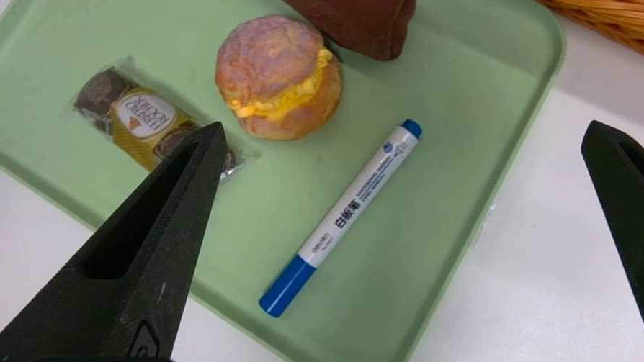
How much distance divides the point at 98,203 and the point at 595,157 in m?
0.319

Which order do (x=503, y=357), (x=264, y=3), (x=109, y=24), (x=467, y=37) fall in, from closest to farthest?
(x=503, y=357)
(x=467, y=37)
(x=264, y=3)
(x=109, y=24)

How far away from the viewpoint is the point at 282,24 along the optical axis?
0.271 metres

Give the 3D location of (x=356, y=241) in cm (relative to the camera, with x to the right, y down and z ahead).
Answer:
(2.2, 3.8, 29.4)

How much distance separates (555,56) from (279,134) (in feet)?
0.594

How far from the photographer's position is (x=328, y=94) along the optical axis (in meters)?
0.284

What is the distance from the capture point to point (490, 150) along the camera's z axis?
285 millimetres

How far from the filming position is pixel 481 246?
279 millimetres

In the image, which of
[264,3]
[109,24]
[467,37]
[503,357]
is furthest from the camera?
[109,24]

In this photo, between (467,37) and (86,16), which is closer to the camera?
(467,37)

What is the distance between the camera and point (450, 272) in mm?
271

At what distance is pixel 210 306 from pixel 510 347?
183 mm

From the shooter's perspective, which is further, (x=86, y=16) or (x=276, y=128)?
(x=86, y=16)

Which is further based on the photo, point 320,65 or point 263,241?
point 263,241

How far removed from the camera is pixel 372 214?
0.295 metres

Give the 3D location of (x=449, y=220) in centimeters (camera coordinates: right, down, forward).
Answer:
(7.9, 2.4, 28.4)

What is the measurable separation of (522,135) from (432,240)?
84 mm

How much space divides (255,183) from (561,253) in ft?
0.643

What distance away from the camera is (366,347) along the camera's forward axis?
0.283 m

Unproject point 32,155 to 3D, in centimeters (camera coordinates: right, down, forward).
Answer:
(-20.8, -1.9, 35.5)

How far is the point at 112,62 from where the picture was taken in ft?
1.159

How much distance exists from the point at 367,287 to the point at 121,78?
0.695 ft

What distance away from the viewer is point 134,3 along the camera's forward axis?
358 millimetres
